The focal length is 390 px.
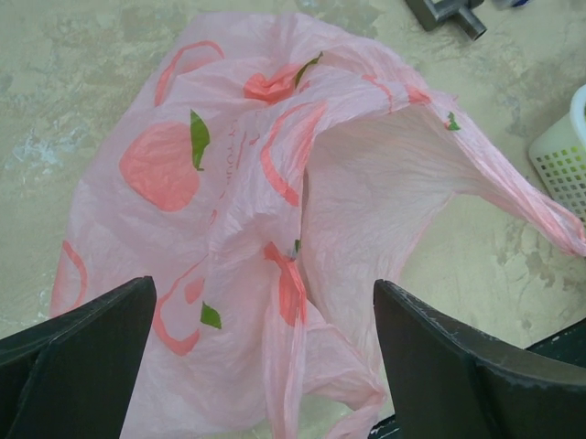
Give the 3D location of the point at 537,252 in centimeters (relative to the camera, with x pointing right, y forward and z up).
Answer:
(29.7, 48.0, -4.1)

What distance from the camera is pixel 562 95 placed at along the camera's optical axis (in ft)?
1.738

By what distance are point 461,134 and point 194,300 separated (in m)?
0.217

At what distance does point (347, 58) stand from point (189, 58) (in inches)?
5.07

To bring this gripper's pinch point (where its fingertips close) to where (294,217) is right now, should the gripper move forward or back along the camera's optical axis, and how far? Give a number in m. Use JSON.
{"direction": "forward", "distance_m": 0.081}

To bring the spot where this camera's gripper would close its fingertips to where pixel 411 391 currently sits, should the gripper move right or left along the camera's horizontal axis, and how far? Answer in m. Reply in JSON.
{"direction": "right", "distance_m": 0.044}

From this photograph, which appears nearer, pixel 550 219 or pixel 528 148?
pixel 550 219

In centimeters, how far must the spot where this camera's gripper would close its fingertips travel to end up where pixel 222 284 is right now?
9.8

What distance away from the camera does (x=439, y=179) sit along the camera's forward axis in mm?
344

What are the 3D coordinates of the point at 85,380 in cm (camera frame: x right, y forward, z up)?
(-5.1, 9.4, -3.9)

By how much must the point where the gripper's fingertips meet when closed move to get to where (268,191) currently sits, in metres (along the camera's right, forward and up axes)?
(-0.002, 0.071, 0.041)

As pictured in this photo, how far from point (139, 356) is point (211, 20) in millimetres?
302

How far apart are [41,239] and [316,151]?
0.260 meters

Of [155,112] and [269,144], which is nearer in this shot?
[269,144]

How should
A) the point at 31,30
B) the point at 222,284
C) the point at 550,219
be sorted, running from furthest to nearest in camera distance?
the point at 31,30 → the point at 550,219 → the point at 222,284

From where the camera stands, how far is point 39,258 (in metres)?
0.344

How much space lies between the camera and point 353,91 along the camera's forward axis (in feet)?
0.786

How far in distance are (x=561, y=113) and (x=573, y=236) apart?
343 mm

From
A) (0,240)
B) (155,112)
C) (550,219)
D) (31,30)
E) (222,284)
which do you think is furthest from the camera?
(31,30)

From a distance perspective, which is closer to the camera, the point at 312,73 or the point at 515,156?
the point at 312,73

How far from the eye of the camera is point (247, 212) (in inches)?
8.63

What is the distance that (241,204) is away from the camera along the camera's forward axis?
220 mm

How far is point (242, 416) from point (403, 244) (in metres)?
0.192

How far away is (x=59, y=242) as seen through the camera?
13.77 inches

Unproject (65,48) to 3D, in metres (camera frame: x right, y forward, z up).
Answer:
(-0.224, 0.379, 0.169)

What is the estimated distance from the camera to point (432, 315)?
0.348 feet

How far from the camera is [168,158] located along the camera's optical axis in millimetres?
292
